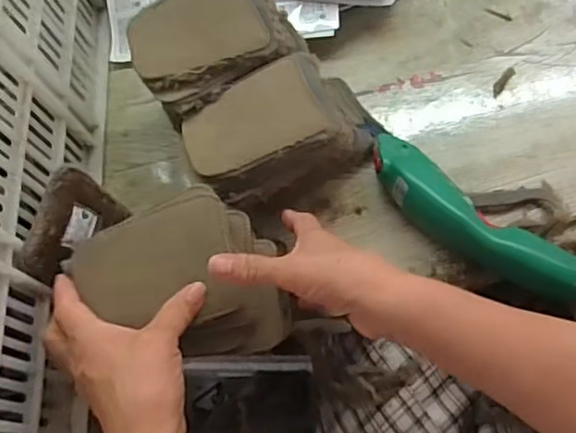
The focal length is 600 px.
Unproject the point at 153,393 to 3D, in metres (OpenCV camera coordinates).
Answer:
(-0.075, 0.102, 0.380)

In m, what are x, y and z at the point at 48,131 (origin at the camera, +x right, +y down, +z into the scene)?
(-0.201, -0.075, 0.563)

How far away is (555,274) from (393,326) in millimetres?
165

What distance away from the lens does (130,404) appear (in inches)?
14.72

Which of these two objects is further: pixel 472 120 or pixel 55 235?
pixel 472 120

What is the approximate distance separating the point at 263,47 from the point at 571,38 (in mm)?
319

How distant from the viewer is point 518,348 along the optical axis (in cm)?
34.9

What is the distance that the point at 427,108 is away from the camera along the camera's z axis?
1.917 ft

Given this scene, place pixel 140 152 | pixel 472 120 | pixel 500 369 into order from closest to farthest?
pixel 500 369, pixel 472 120, pixel 140 152

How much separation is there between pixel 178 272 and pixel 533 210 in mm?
305

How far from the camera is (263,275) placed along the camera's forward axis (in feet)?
1.36

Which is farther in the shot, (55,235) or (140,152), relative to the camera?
(140,152)

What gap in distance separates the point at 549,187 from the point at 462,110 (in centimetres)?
11.5

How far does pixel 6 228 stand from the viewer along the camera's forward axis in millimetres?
479

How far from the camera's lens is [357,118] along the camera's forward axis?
1.910 feet

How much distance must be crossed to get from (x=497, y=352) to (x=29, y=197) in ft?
1.20

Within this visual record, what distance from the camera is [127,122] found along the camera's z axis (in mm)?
665

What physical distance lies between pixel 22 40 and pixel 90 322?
0.26 meters

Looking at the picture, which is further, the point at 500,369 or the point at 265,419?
the point at 265,419

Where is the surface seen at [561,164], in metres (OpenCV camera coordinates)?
(0.256, -0.048, 0.527)

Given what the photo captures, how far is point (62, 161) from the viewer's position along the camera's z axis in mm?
574

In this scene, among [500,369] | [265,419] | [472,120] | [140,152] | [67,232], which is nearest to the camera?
[500,369]

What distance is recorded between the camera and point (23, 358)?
48.5cm
